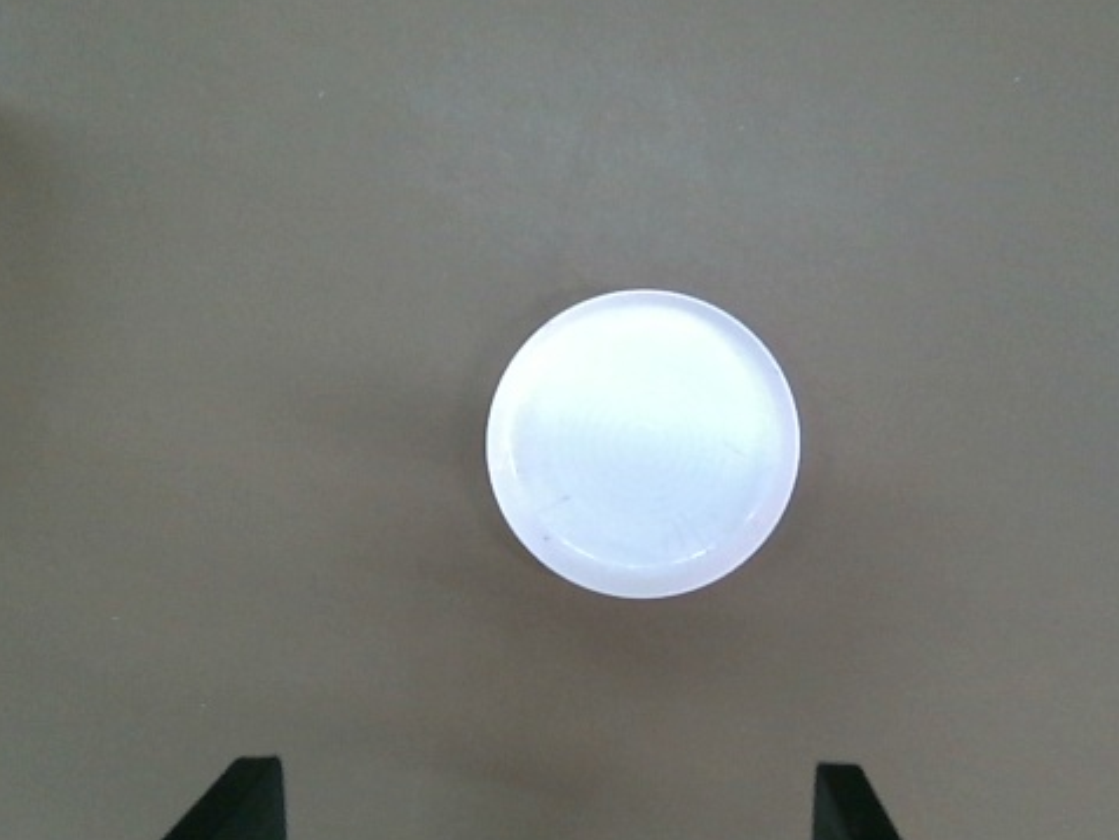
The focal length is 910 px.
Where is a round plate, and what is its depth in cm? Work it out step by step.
Position in the image: (641, 421)
Edge pixels: (486, 444), (798, 444)
Apparent size = 798 − 486 = 312 px
Physical size ≈ 18.6 cm
Depth = focal length × physical size / apparent size = 910 × 18.6 / 312 = 54.2 cm
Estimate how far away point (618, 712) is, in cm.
58.9
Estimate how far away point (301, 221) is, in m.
0.534
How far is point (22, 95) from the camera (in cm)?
52.1
